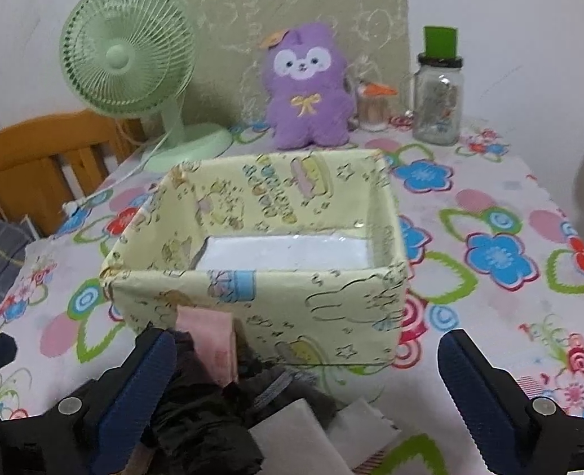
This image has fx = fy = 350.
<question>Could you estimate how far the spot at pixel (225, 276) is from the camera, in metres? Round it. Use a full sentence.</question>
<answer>Seen from the camera, the spot at pixel (225, 276) lies at a depth of 0.19 m.</answer>
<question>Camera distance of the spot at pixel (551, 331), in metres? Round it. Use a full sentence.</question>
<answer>The z-distance from the camera to the spot at pixel (551, 331) is 0.22 m.</answer>
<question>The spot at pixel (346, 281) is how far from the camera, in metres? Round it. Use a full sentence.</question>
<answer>Seen from the camera, the spot at pixel (346, 281) lies at a depth of 0.18 m.</answer>
